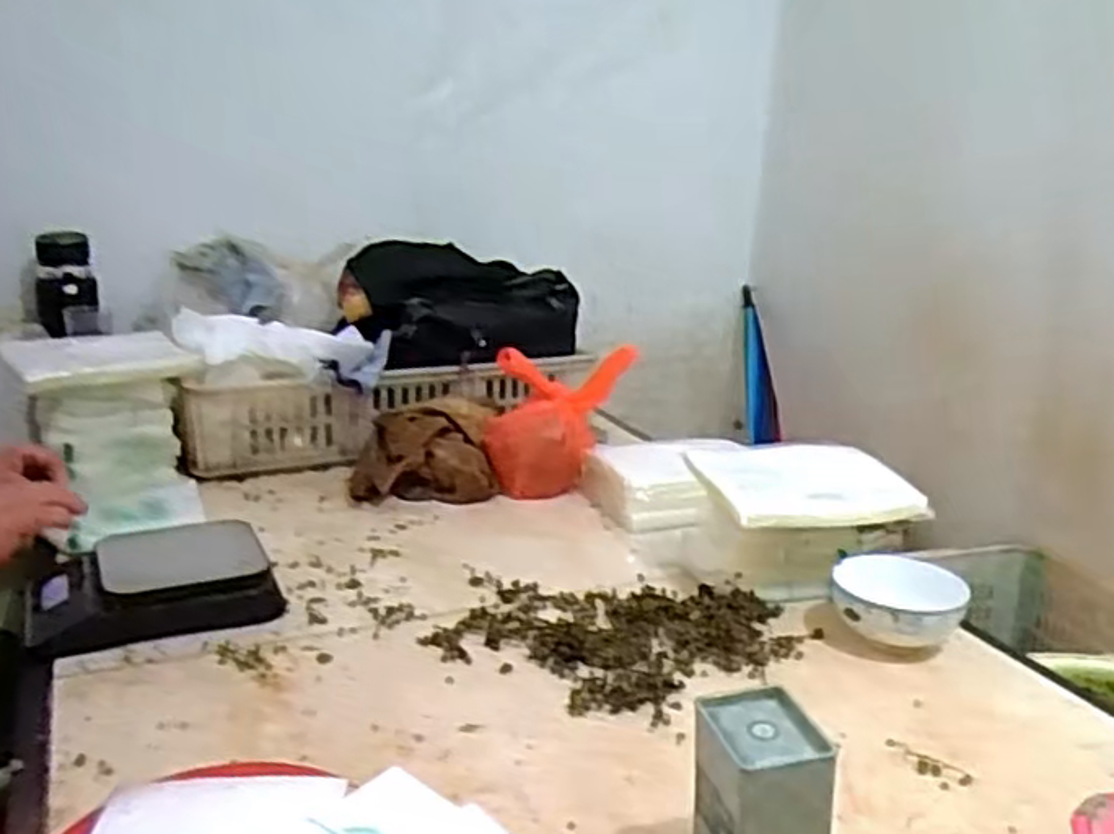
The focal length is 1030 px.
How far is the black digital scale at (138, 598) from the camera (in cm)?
98.2
